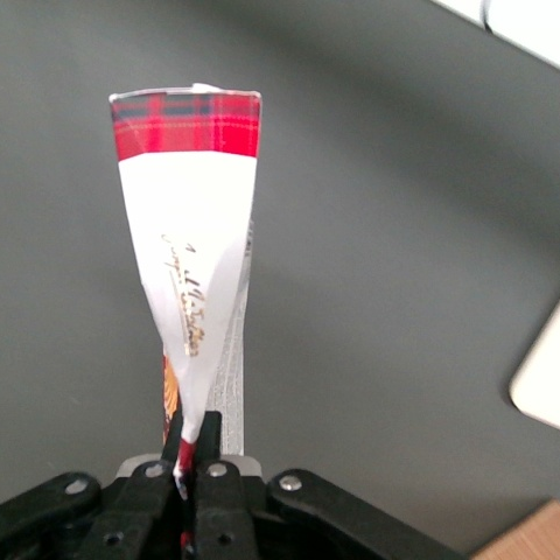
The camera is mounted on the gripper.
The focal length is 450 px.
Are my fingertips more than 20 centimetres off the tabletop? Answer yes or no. yes
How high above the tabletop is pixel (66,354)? 0.0 centimetres
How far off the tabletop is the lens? 60.5 centimetres
